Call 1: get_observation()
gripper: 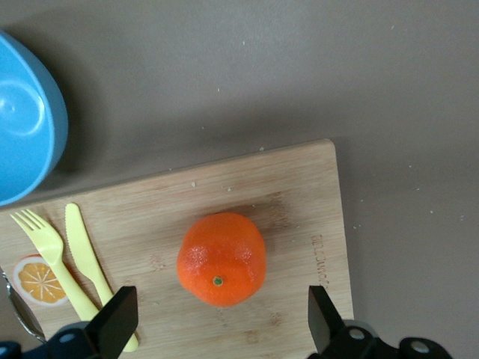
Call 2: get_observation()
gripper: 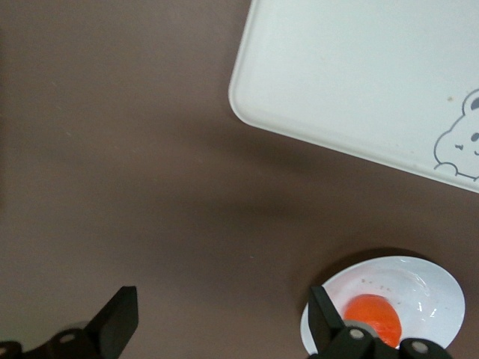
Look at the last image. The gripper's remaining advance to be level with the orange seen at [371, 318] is 8.2 inches.
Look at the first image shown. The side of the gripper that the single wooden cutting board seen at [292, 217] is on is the right.
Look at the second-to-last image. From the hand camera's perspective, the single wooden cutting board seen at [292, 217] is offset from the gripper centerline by 0.9 inches up.
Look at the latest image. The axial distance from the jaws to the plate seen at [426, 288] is 8.7 inches.
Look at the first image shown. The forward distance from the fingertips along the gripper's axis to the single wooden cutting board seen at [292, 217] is 3.9 inches.
